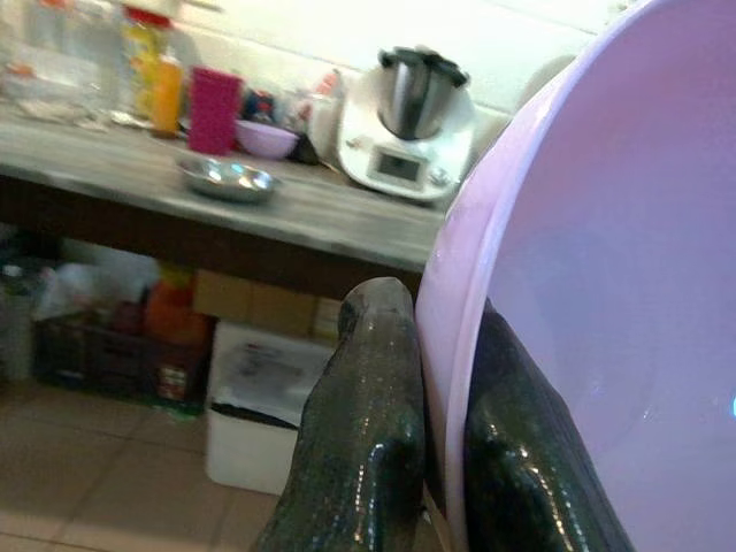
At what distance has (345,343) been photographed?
0.073 m

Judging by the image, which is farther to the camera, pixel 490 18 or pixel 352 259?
pixel 490 18

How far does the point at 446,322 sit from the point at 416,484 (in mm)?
22

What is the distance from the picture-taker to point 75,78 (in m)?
1.139

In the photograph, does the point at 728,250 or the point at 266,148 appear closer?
the point at 728,250

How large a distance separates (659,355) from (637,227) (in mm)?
41

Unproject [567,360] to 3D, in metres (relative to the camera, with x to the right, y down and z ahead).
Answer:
(0.055, 0.025, 0.127)

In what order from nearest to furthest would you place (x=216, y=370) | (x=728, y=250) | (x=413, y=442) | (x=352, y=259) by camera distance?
(x=413, y=442) → (x=728, y=250) → (x=352, y=259) → (x=216, y=370)

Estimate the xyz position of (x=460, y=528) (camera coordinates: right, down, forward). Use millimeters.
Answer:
(12, 34, 61)

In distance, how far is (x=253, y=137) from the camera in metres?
1.048

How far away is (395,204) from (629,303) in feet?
2.787

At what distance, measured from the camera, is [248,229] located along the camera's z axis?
61.8 cm

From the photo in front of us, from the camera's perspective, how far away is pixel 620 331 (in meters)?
0.132

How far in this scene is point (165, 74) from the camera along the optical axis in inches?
37.88

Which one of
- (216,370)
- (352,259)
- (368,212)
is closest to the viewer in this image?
(352,259)

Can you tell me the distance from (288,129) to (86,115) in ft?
1.487

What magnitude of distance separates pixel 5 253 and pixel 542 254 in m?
1.428

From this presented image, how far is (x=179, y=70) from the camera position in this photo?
3.183 feet

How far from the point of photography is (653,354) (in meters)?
0.135

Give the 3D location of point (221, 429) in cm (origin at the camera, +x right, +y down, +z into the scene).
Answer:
(-32.6, 35.7, 102.5)

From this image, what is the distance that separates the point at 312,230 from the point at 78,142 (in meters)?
0.489

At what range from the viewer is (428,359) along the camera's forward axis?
0.070 metres
